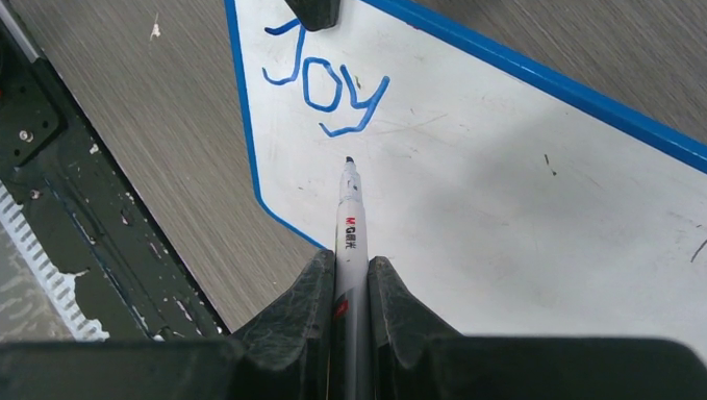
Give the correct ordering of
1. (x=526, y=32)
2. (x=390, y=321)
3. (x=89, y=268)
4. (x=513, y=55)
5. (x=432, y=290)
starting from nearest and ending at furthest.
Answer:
(x=390, y=321)
(x=513, y=55)
(x=432, y=290)
(x=526, y=32)
(x=89, y=268)

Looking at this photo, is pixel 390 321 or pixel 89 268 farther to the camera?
pixel 89 268

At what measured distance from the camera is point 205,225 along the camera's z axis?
38.0 centimetres

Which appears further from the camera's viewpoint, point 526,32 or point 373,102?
point 526,32

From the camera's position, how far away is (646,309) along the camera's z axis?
185 mm

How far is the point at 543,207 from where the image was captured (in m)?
0.18

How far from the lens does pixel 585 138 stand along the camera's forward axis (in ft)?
0.49

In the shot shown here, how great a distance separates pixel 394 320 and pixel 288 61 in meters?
0.15

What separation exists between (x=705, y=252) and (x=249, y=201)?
0.30 metres

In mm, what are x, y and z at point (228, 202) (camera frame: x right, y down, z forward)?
(-103, 2, 375)

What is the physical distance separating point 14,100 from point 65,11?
9.3cm

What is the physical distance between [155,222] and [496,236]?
0.983ft

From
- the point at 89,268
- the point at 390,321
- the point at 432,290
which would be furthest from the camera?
the point at 89,268

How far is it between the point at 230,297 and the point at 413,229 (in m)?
0.20

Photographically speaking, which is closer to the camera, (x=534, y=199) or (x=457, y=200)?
(x=534, y=199)

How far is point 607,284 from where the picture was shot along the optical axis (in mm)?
188

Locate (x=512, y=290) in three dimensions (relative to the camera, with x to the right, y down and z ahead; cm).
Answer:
(8.3, 4.7, 23.0)

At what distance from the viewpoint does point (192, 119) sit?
38.2cm

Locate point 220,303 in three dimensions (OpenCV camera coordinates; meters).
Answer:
(-0.111, 0.087, 0.377)

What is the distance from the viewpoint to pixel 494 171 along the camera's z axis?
7.18 inches

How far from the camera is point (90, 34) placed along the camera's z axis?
405 millimetres

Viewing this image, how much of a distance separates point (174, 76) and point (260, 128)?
0.555 ft

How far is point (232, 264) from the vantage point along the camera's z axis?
0.37m
